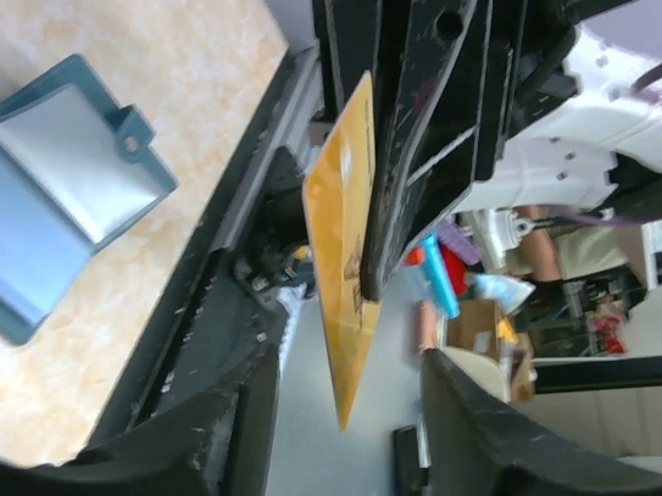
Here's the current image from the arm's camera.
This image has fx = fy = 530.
**Question:** If the orange-yellow credit card at 338,183 is struck on the side facing away from the wallet, which way does it get knocked from the camera's view, right or left?
A: left
B: right
**Answer:** A

**Question:** If the wrist rolled 180 degrees so the camera is upside down, would the wallet show up to the right or left of the orange-yellow credit card at 338,183?
A: left
B: right
**Answer:** B

**Question:** If two balls were rolled at equal speed straight from the camera, one to the orange-yellow credit card at 338,183 and one to the wallet, which object would be hit later, the wallet or the orange-yellow credit card at 338,183?
A: the wallet
B: the orange-yellow credit card
**Answer:** A

**Question:** If a background remover erased everything farther away than the nearer of the orange-yellow credit card at 338,183 and the wallet, would the orange-yellow credit card at 338,183 be erased?
A: no
B: yes
**Answer:** A

